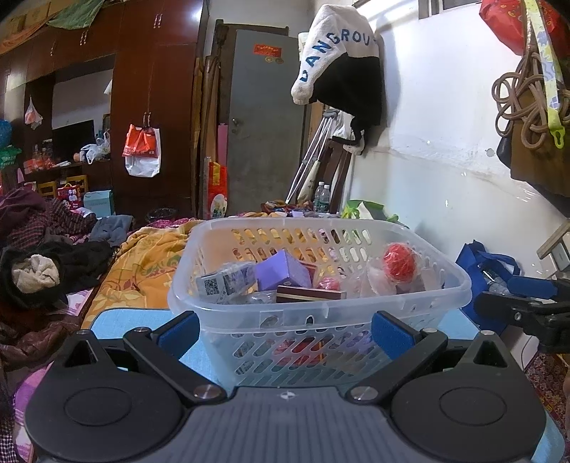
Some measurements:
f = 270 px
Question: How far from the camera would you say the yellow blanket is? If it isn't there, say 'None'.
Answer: 0.972 meters.

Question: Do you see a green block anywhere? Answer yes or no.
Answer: No.

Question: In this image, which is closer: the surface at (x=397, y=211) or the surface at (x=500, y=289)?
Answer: The surface at (x=500, y=289).

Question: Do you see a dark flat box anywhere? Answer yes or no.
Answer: Yes.

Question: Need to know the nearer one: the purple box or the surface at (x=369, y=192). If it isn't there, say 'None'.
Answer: The purple box.

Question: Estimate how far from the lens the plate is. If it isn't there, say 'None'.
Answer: None

